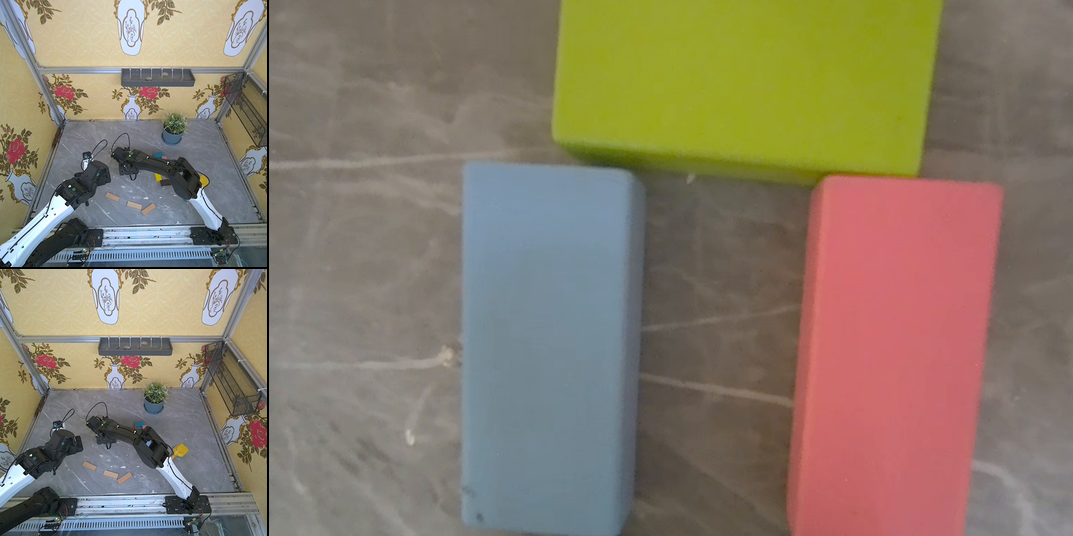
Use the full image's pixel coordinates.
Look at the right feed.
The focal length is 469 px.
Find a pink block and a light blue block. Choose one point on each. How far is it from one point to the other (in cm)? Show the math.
Pink block: pixel (897, 369), depth ≈ 7.5 cm
Light blue block: pixel (551, 350), depth ≈ 7.7 cm
Offset across the image ≈ 5.6 cm
Depth offset = 7.7 − 7.5 = 0.2 cm
Straight-line distance = √(offset across the image² + depth offset²) = √(5.6² + 0.2²) = 5.6 cm
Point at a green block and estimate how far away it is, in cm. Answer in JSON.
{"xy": [743, 56], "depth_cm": 7.1}
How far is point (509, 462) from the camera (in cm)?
8.0
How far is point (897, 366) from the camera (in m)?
0.075
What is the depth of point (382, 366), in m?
0.092
